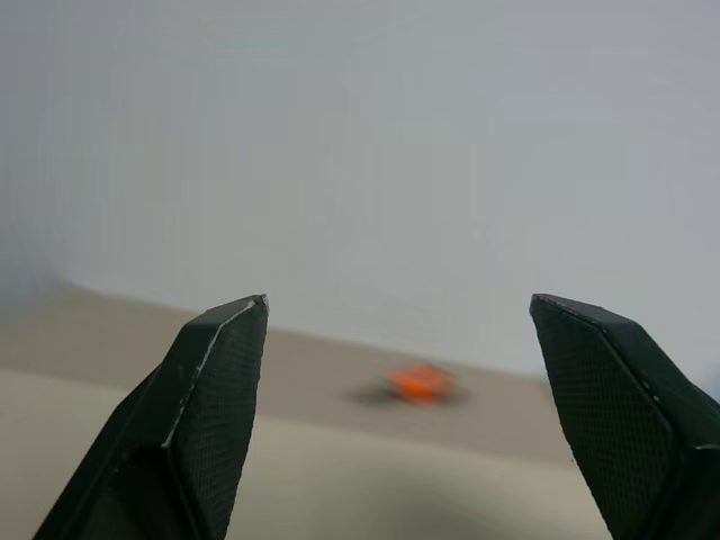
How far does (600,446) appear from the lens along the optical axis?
0.074m

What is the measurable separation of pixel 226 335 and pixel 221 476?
2.3 centimetres

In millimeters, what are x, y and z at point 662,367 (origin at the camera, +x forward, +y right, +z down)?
(66, 45, 14)

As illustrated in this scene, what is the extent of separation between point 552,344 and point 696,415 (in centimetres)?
3.5

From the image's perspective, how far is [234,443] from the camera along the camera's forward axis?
0.257 feet

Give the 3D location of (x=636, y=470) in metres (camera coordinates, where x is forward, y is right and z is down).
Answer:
(0.065, 0.041, 0.030)

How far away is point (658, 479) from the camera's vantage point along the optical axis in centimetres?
6.0

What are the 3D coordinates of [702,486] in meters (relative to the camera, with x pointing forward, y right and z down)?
(0.056, 0.044, 0.028)

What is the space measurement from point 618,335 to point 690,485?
0.023 metres

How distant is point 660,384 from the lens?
6.3cm

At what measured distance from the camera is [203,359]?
0.067m

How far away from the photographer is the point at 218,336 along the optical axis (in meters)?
0.074

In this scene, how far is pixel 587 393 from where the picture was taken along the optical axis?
0.077 m

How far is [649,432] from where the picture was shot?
0.062 m

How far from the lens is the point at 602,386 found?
73 mm
